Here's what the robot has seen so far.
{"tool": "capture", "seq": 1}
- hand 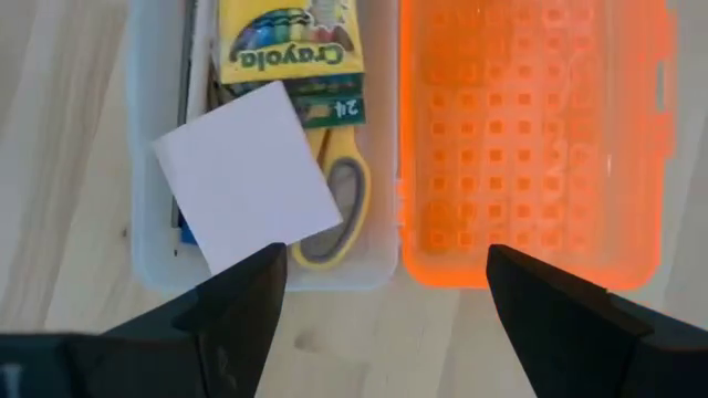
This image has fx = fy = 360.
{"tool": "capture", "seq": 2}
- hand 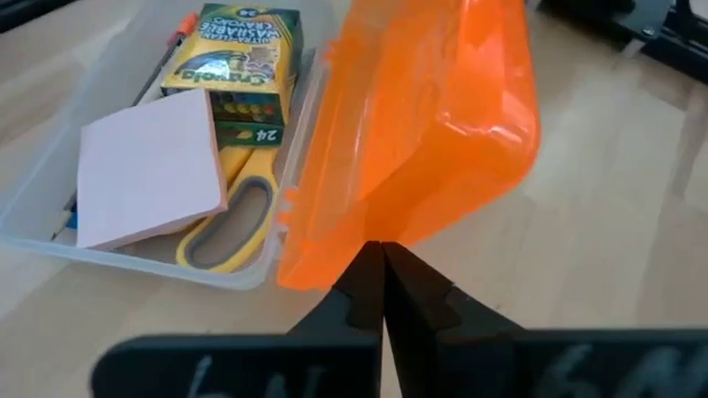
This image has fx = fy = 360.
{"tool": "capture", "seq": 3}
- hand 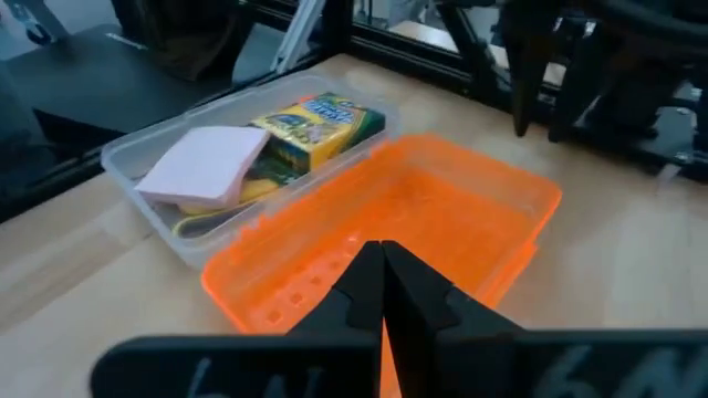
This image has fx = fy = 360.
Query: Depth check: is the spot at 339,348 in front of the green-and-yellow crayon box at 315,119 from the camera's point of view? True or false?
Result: true
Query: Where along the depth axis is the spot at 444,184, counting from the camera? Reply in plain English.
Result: The camera is 31.9 cm from the spot at 444,184.
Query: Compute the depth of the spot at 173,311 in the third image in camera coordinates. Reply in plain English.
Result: Around 21.7 cm.
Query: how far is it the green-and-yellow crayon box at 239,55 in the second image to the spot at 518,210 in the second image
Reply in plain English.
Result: The distance is about 22.0 cm.
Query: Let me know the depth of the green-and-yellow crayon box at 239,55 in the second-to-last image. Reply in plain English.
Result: Around 23.1 cm.
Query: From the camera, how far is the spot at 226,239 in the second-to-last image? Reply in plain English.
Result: Estimated at 21.2 cm.
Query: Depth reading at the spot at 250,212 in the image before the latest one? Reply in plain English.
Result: Approximately 22.1 cm.
